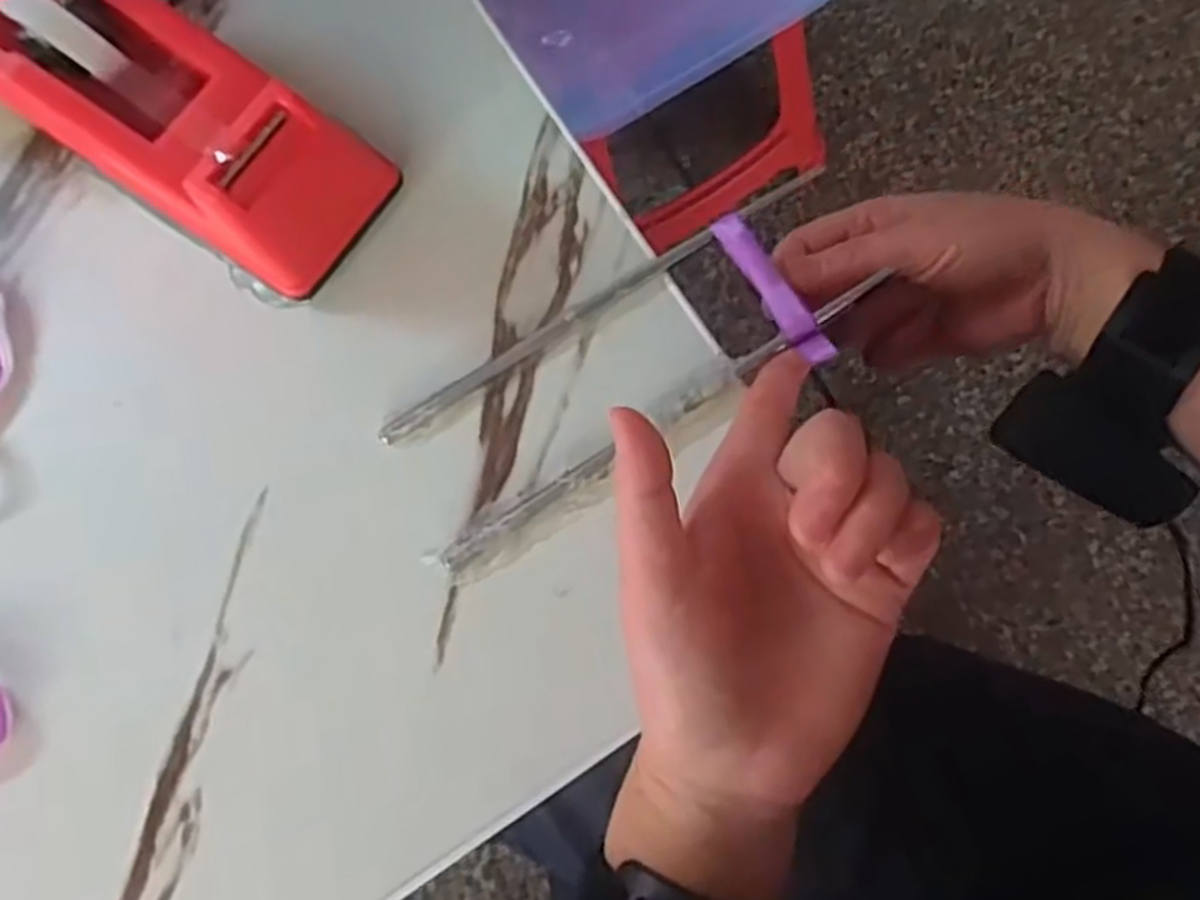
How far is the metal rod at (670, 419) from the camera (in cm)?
32.4
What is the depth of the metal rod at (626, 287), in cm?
33.8
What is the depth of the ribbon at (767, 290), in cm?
33.4
